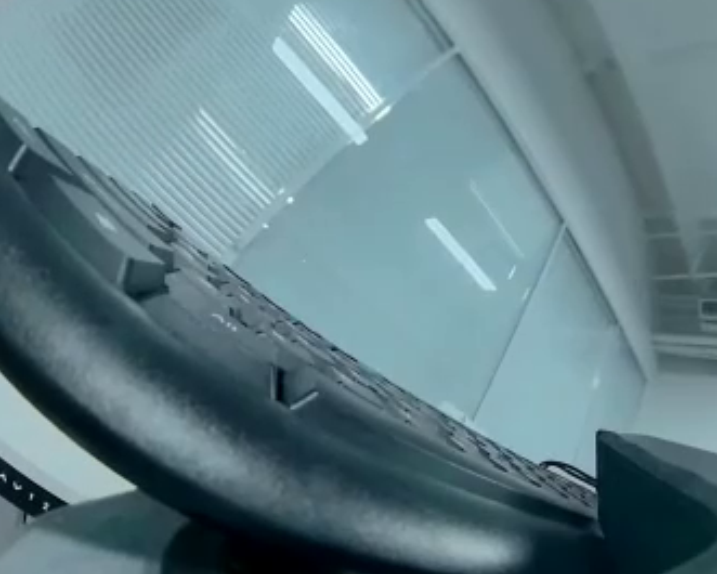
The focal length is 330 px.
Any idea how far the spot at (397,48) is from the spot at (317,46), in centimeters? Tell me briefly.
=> I'd say 11.8 centimeters.
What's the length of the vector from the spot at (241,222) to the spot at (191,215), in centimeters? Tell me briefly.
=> Around 7.0 centimeters.
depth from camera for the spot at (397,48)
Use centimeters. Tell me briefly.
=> 42.5 centimeters or so.
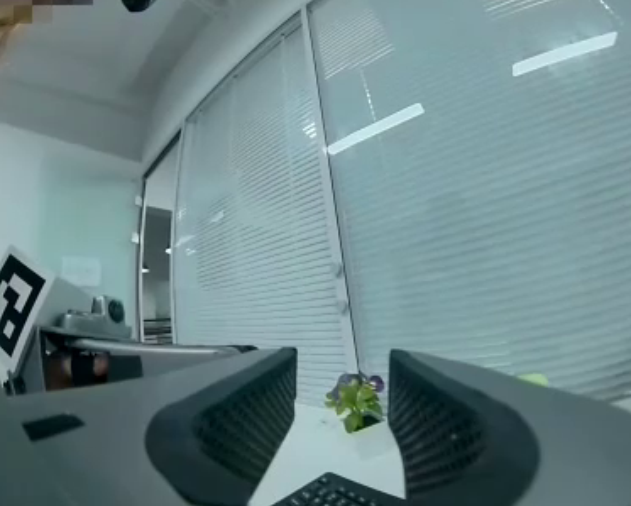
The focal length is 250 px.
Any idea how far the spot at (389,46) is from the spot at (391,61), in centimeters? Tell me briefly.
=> I'd say 6.1 centimeters.
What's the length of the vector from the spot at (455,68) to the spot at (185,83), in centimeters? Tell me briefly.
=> Around 175.2 centimeters.
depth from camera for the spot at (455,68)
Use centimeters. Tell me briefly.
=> 46.7 centimeters or so.
